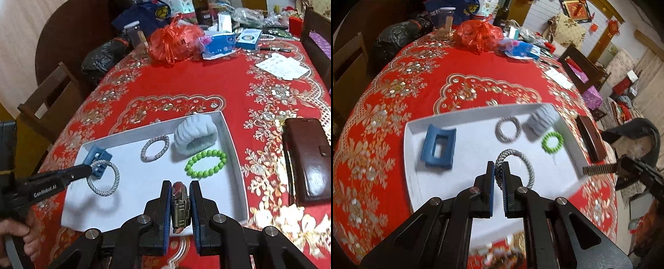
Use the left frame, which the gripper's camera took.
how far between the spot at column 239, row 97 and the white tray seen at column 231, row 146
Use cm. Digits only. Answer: 16.6
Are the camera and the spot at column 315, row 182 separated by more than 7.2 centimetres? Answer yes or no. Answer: yes
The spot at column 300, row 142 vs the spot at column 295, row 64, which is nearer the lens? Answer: spot at column 300, row 142
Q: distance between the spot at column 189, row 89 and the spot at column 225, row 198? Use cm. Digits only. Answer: 30.5
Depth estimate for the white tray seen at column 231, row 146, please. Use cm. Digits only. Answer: 25.6
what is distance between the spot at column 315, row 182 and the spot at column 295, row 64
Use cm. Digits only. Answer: 40.8
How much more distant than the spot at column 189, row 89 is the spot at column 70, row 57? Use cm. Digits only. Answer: 50.4
